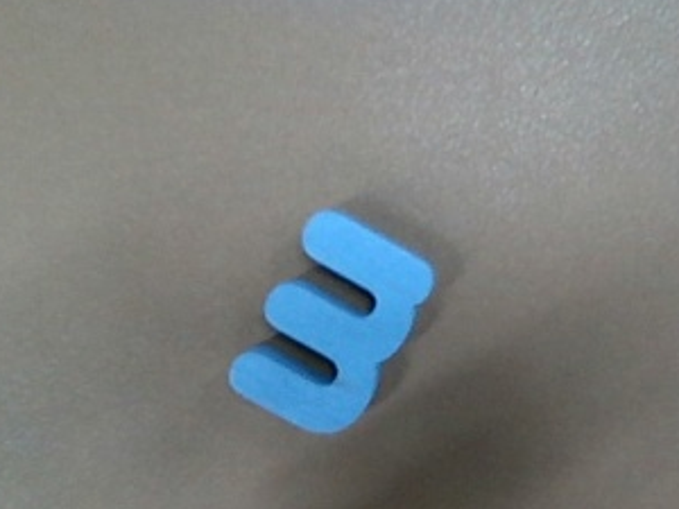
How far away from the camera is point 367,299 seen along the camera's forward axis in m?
0.159

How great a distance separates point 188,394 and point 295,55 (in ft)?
0.207

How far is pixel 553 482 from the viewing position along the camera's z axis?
0.512 feet

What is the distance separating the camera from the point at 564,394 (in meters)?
0.155

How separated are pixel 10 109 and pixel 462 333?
0.287 ft

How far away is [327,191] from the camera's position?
6.26 inches

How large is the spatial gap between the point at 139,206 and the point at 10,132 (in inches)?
0.99

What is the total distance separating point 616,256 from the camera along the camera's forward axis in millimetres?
152

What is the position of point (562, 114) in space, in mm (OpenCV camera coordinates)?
(39, -24, 152)

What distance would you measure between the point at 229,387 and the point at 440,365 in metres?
0.039

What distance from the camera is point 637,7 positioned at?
0.149 metres

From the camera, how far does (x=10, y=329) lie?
0.553ft

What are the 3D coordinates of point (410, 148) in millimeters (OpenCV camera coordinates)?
(13, -18, 156)

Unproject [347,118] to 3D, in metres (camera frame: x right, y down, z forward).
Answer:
(0.002, -0.023, 0.158)

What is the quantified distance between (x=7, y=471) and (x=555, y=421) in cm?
10.2

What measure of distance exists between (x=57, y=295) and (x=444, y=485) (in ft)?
0.255

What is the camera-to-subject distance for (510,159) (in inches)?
6.06

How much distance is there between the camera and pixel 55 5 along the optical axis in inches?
6.44
